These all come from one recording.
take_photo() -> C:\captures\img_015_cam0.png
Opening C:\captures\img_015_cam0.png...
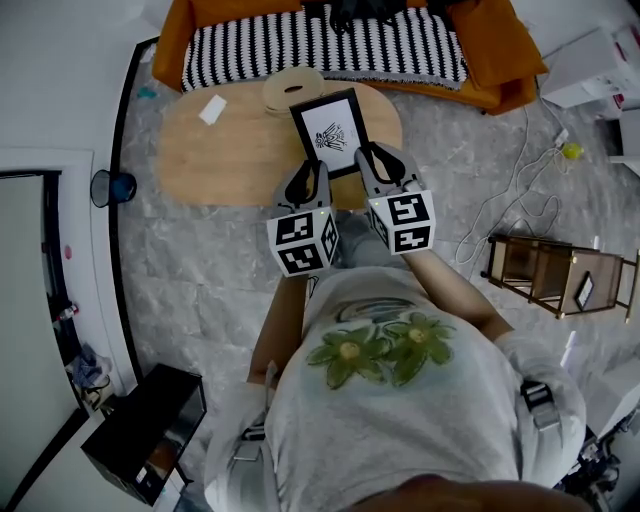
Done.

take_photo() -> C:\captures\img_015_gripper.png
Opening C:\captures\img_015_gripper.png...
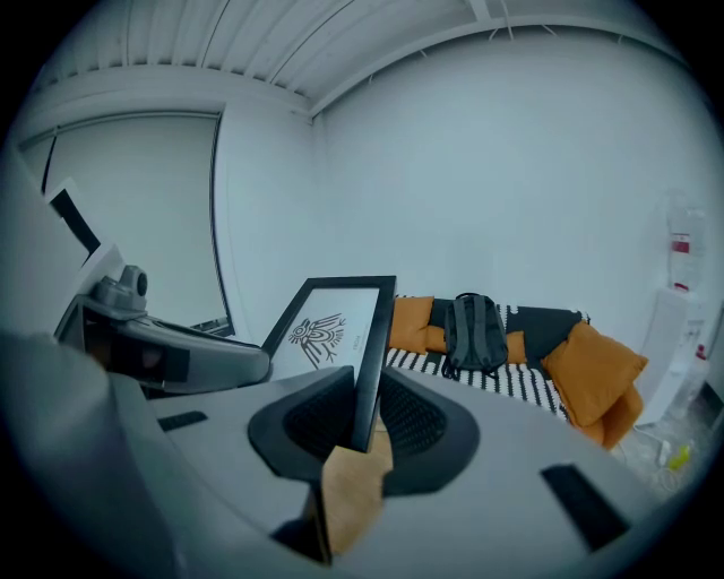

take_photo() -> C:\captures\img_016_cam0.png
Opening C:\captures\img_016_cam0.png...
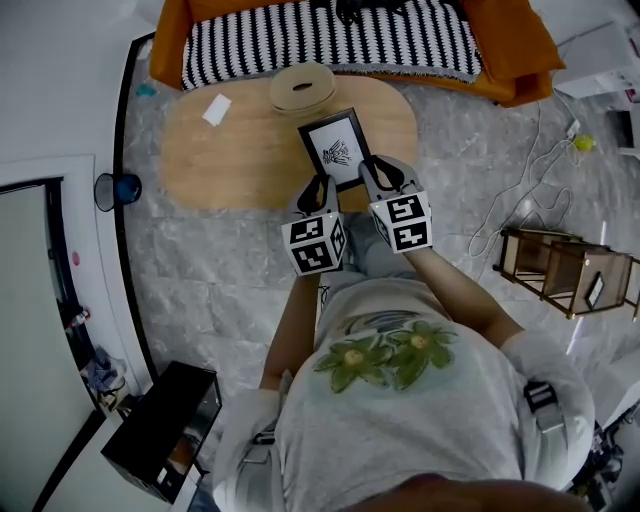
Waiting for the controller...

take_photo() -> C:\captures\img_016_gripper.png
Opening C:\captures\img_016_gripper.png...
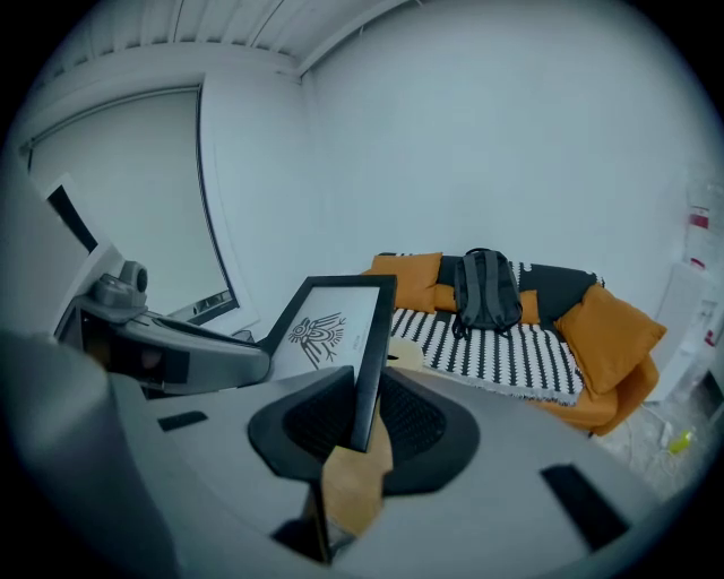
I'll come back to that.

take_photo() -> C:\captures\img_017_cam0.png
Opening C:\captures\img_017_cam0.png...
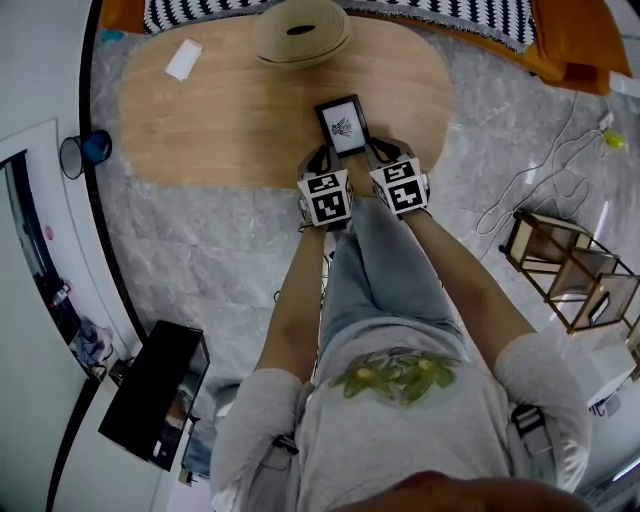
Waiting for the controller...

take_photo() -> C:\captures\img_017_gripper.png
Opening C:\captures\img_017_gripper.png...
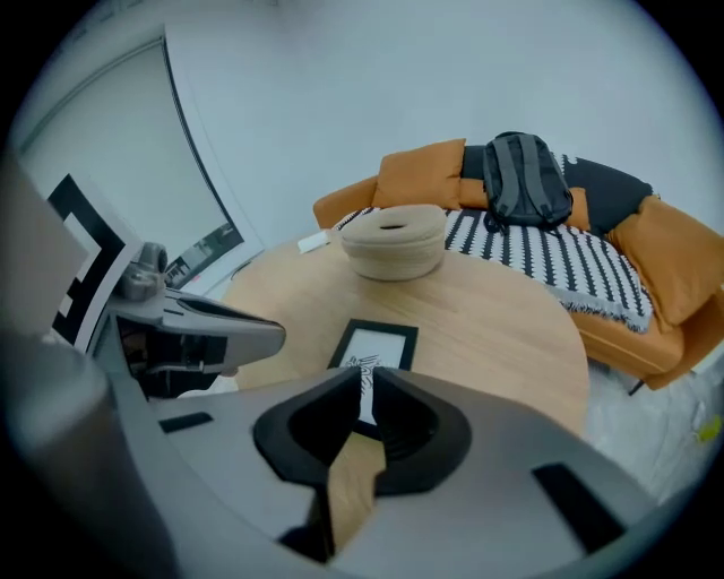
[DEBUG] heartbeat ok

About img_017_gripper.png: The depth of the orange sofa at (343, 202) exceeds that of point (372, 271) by 0.54 m.
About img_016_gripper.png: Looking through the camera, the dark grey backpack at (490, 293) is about 0.76 m away.
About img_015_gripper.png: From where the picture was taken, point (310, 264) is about 1.74 m away.
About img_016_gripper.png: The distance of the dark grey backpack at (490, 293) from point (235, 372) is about 0.98 m.
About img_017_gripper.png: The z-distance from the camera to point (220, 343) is 0.08 m.
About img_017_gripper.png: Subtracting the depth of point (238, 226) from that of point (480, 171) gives -0.50 m.
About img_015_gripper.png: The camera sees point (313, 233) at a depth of 1.74 m.
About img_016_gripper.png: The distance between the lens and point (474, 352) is 0.64 m.
